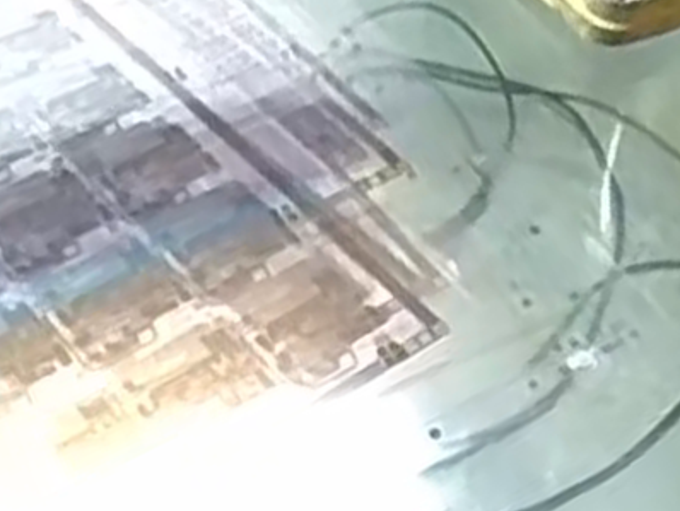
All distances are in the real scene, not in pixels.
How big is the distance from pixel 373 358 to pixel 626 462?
8.83 inches

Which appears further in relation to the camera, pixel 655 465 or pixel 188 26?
pixel 655 465

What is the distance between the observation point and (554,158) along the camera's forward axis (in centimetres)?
67.7

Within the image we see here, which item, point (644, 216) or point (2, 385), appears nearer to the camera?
point (2, 385)

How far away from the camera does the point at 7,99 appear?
1.354ft

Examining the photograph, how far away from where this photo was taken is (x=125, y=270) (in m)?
0.365

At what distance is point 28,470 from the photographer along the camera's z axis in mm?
319

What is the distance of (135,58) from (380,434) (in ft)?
0.538

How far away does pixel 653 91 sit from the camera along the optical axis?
28.43 inches

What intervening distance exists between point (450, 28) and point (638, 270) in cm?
15.8

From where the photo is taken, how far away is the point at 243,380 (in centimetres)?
34.1

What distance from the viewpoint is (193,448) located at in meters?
0.325

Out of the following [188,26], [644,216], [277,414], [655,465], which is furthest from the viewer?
[644,216]

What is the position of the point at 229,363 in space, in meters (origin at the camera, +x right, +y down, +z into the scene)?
(-0.028, 0.027, 0.344)

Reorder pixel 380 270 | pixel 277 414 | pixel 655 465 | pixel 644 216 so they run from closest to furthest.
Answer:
pixel 277 414
pixel 380 270
pixel 655 465
pixel 644 216

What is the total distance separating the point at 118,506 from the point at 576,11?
0.239 metres

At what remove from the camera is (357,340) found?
1.148ft

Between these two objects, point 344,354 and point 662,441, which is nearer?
point 344,354

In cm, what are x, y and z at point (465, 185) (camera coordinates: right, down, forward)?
(6.1, -3.4, 64.5)

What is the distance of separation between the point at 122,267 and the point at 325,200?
0.063 m

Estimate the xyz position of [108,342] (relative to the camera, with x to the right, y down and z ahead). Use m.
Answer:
(-0.059, 0.022, 0.348)

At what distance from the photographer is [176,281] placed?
1.193 feet
